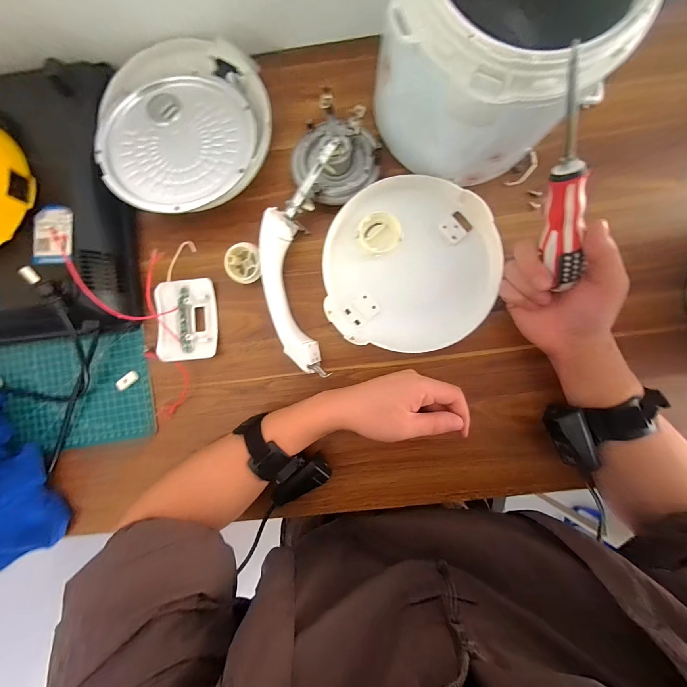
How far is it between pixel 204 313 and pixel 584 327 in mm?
424

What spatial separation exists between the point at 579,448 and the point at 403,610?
23.9 cm

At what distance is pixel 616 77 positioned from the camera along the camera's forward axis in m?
0.44

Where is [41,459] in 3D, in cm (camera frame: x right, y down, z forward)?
(-38.7, 14.9, 37.6)

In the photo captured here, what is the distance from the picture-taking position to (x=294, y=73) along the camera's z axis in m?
0.38

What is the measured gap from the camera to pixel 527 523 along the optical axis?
0.953 feet

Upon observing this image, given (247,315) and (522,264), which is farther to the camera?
(247,315)

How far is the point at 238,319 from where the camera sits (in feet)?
1.24

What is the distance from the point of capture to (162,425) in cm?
37.7

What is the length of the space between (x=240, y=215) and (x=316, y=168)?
0.397 ft

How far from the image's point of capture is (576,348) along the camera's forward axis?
306mm

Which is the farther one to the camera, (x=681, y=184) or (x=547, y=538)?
(x=681, y=184)

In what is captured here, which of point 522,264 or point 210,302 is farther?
point 210,302

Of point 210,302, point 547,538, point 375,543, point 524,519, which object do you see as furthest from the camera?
point 210,302

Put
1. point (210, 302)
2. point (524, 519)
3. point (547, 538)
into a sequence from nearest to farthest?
1. point (547, 538)
2. point (524, 519)
3. point (210, 302)

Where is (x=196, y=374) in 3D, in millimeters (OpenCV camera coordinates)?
(-186, 39, 372)

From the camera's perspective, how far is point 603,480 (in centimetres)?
31.8

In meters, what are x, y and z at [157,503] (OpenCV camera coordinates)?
(-0.187, 0.161, 0.295)

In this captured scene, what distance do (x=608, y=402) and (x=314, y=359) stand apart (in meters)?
0.32

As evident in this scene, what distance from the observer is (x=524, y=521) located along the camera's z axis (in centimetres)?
29.6

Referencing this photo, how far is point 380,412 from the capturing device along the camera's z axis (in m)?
0.29

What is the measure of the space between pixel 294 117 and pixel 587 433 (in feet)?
1.69

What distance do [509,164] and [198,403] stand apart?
0.48 m
